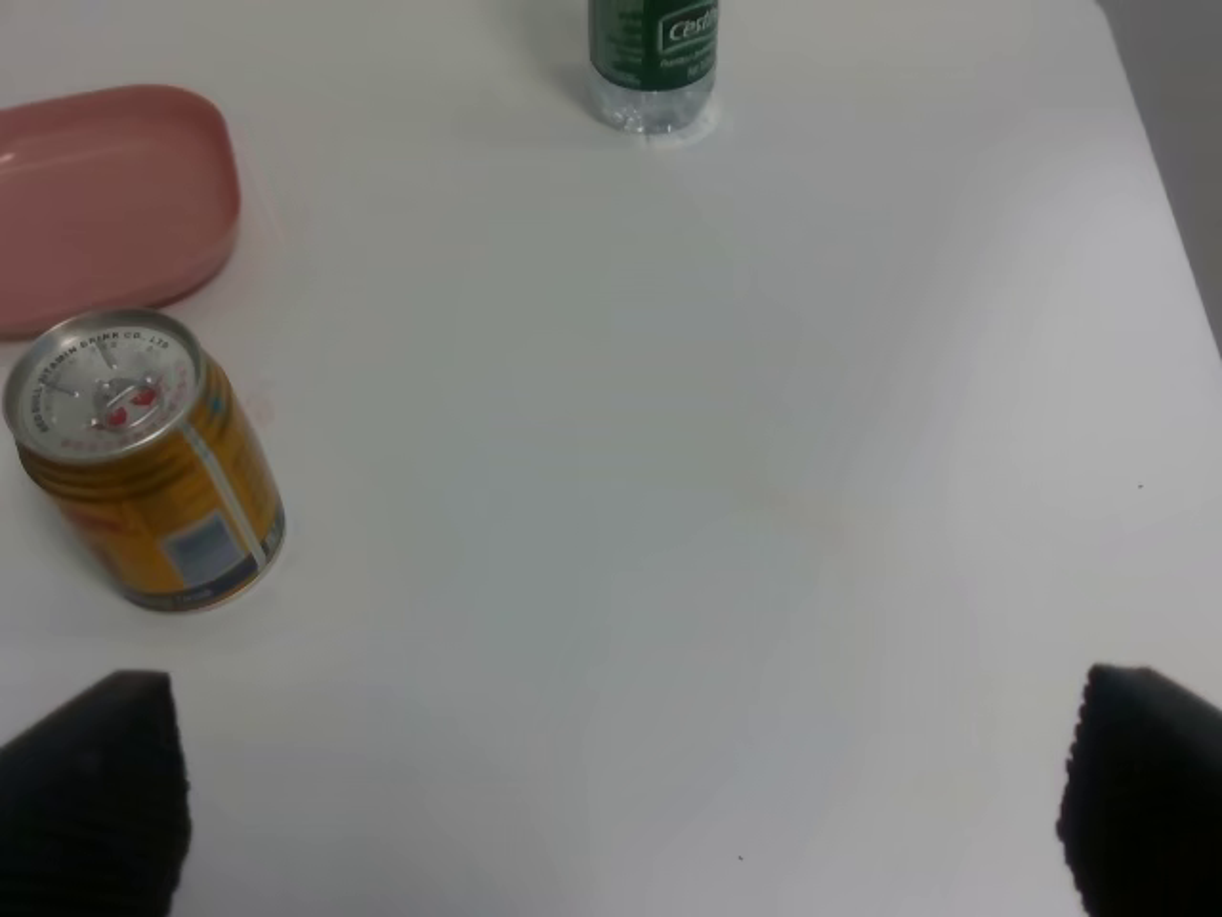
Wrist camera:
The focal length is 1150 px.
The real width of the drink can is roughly 2.4 inches.
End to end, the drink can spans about 4.1 inches.
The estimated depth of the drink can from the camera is 13.2 inches.
